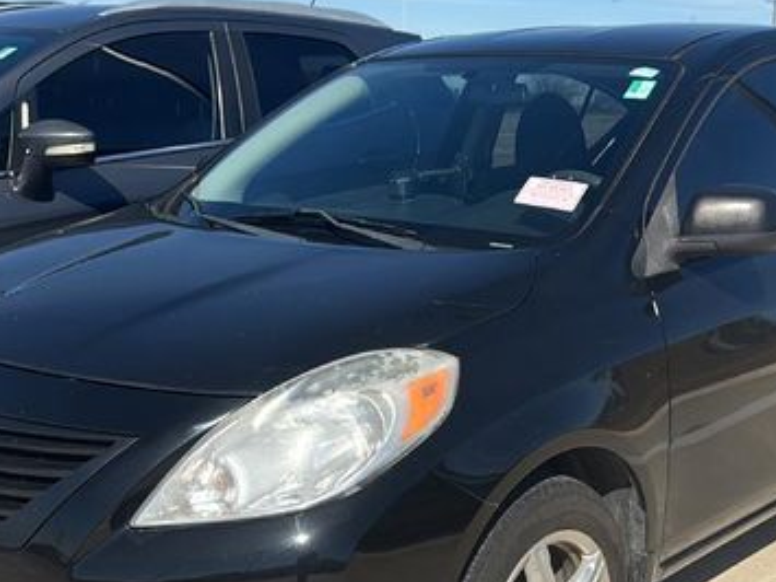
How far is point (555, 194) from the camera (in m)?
3.34
